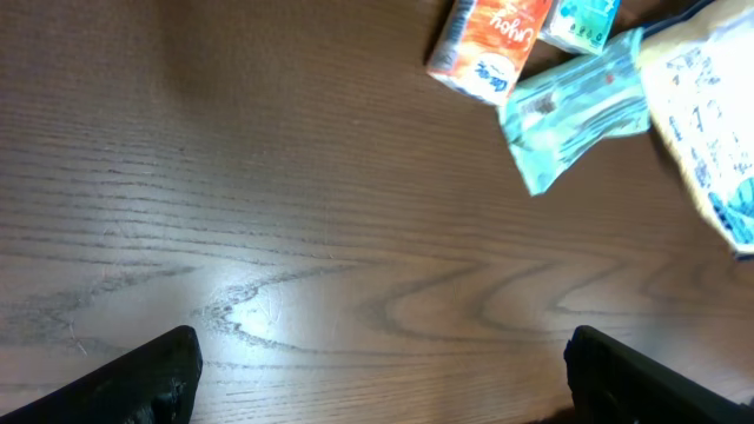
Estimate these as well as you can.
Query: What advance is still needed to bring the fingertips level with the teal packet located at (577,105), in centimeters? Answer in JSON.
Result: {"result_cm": 19.9}
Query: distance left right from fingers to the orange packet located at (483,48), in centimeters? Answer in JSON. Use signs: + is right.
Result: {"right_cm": 6.0}
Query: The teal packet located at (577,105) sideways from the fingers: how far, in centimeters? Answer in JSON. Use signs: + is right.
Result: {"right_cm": 13.7}
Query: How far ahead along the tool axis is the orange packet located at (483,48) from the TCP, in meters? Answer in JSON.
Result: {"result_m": 0.169}
